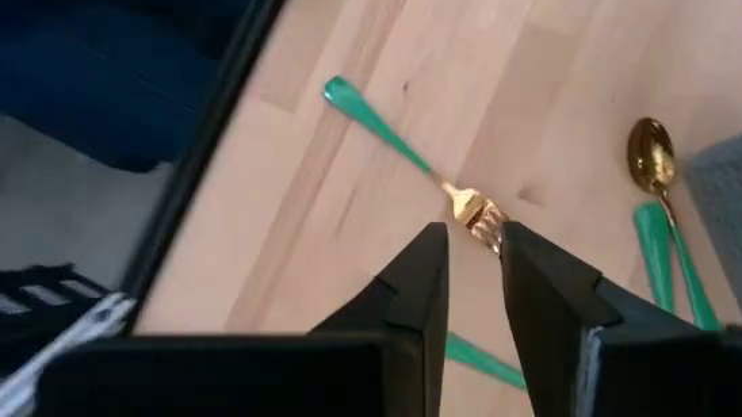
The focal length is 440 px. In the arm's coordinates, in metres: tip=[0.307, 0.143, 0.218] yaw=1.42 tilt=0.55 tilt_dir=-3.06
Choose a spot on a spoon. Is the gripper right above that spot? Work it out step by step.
Spoon: at (651, 148)
Spot straight below the gripper: (488, 248)
Offset right in the picture ~ 0.118 m
Offset up in the picture ~ 0.070 m
Picture right, in the arm's axes = (cos(yaw), sin(yaw)) = (cos(1.42), sin(1.42)) = (0.150, 0.989)
Picture up, in the arm's axes = (-sin(yaw), cos(yaw)) = (-0.989, 0.150)
Move = offset right * picture right + offset up * picture up = 0.118 * (0.150, 0.989) + 0.070 * (-0.989, 0.150) = (-0.052, 0.127) m
New position = tip + move = (0.307, 0.143) + (-0.052, 0.127) = (0.255, 0.270) m
Distance to move = sqrt((-0.052)**2 + 0.127**2) = 0.137 m
Lined up (within 0.02 m)? 0.137 >= 0.02, so no
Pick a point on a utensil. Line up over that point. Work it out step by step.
Utensil: at (479, 214)
Spot straight below the gripper: (488, 248)
Offset right in the picture ~ -0.007 m
Offset up in the picture ~ 0.024 m
Picture right, in the arm's axes = (cos(yaw), sin(yaw)) = (cos(1.42), sin(1.42)) = (0.150, 0.989)
Picture up, in the arm's axes = (-sin(yaw), cos(yaw)) = (-0.989, 0.150)
Move = offset right * picture right + offset up * picture up = -0.007 * (0.150, 0.989) + 0.024 * (-0.989, 0.150) = (-0.025, -0.003) m
New position = tip + move = (0.307, 0.143) + (-0.025, -0.003) = (0.282, 0.140) m
Distance to move = sqrt((-0.025)**2 + (-0.003)**2) = 0.025 m
Lined up before moving (within 0.02 m)? 0.025 >= 0.02, so no
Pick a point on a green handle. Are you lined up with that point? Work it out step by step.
Green handle: at (341, 94)
Spot straight below the gripper: (488, 248)
Offset right in the picture ~ -0.113 m
Offset up in the picture ~ 0.118 m
Picture right, in the arm's axes = (cos(yaw), sin(yaw)) = (cos(1.42), sin(1.42)) = (0.150, 0.989)
Picture up, in the arm's axes = (-sin(yaw), cos(yaw)) = (-0.989, 0.150)
Move = offset right * picture right + offset up * picture up = -0.113 * (0.150, 0.989) + 0.118 * (-0.989, 0.150) = (-0.134, -0.094) m
New position = tip + move = (0.307, 0.143) + (-0.134, -0.094) = (0.173, 0.049) m
Distance to move = sqrt((-0.134)**2 + (-0.094)**2) = 0.164 m
Lined up (within 0.02 m)? 0.164 >= 0.02, so no
